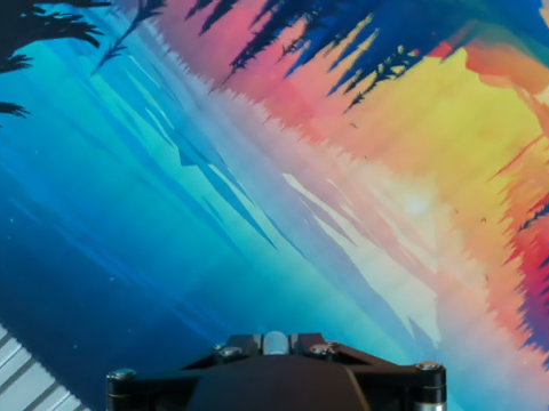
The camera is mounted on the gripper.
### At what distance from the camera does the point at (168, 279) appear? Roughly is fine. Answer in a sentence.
That's 577 millimeters.

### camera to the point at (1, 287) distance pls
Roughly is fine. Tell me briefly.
Roughly 604 millimeters from the viewpoint.

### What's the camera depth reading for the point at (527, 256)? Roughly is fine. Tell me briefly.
Roughly 523 millimeters.

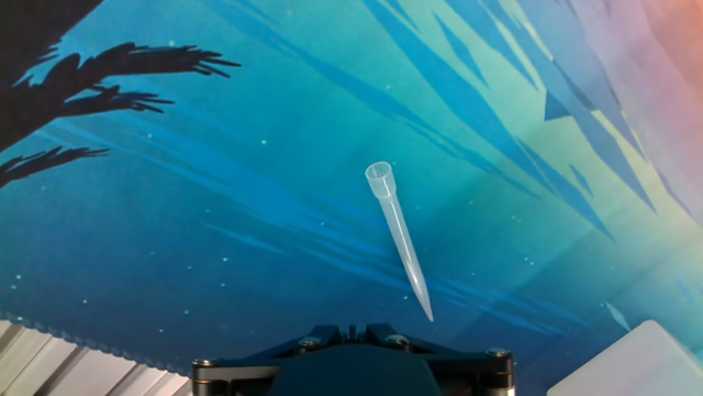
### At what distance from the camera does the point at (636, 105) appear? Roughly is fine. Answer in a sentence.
That's 299 millimeters.

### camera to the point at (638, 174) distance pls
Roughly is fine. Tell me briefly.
Roughly 332 millimeters from the viewpoint.

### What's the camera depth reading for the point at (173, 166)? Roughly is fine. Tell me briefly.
Roughly 261 millimeters.

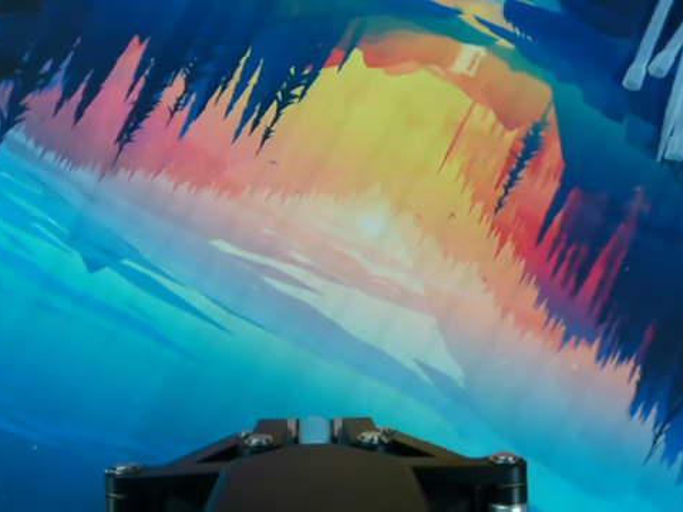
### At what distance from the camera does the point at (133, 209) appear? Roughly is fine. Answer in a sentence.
That's 563 millimeters.

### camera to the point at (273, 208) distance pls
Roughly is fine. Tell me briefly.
Roughly 559 millimeters from the viewpoint.

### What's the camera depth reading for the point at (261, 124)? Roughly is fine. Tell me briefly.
Roughly 570 millimeters.

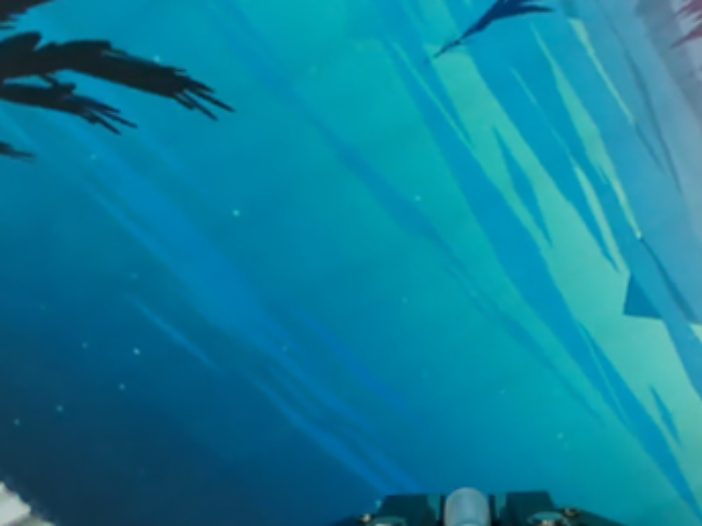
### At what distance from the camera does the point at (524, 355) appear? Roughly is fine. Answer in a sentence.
That's 391 millimeters.

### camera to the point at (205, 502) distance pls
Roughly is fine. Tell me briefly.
Roughly 455 millimeters from the viewpoint.

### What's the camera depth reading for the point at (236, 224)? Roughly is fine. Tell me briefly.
Roughly 376 millimeters.

